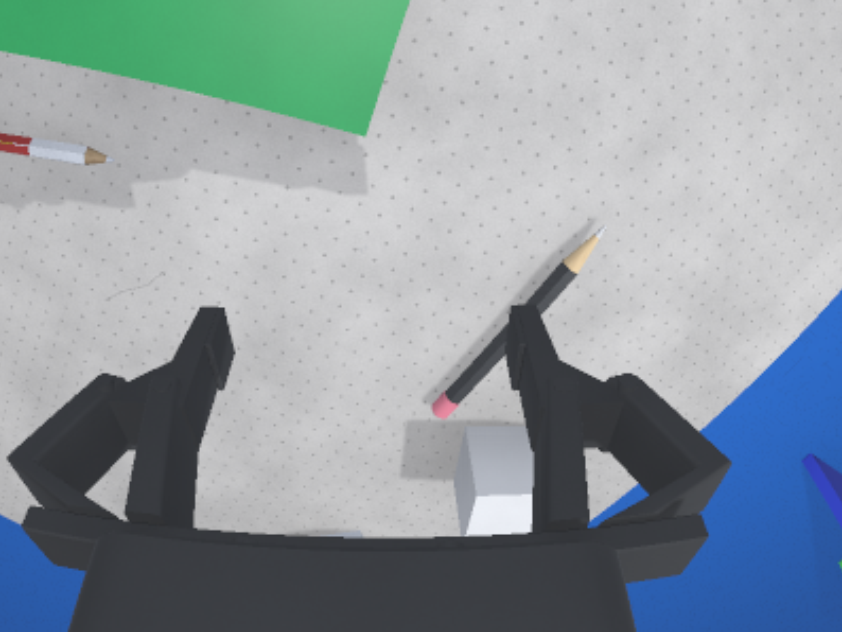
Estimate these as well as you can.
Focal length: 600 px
the surface at (711,382) left/right from fingers - 15.9 cm to the right
end effector to the block at (495,482) axial - 2.4 cm
tool tip to the pencil at (497,342) - 9.0 cm
the block at (198,11) side relative to gripper (left/right) - Left
lateral correction for the block at (495,482) - Right
the block at (198,11) depth along approach from the fingertips - 2.0 cm
